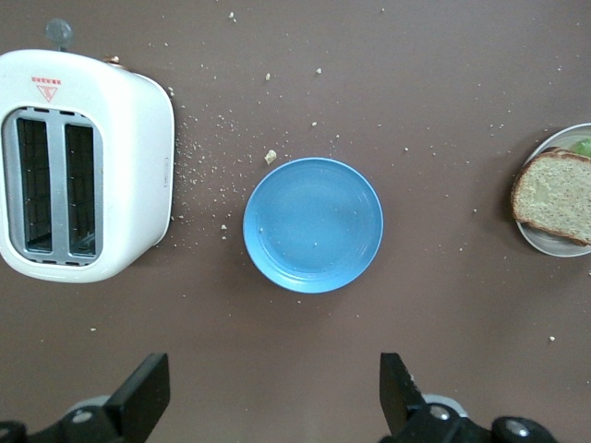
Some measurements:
Input: How much do the fingers need to go left or right to get in line with the blue plate at pixel (312, 216), in cm? Round it. Positive means right.
Output: 3
Input: State whether the white toaster at pixel (87, 125) appears left or right of the gripper.
Output: left
Input: Check the wrist cam and decide if the hand goes up or down to aim at the white toaster at pixel (87, 125).
Output: up
Input: For pointing straight at the blue plate at pixel (312, 216), is the needed shift up or down in the camera frame?
Output: up
Input: Would the gripper still be short of the white toaster at pixel (87, 125) after advancing 41cm in the direction it points? Reply YES or NO.
Output: NO
Input: How far should I advance the hand so its fingertips are level with the blue plate at pixel (312, 216), in cm? Round it.
Output: 36
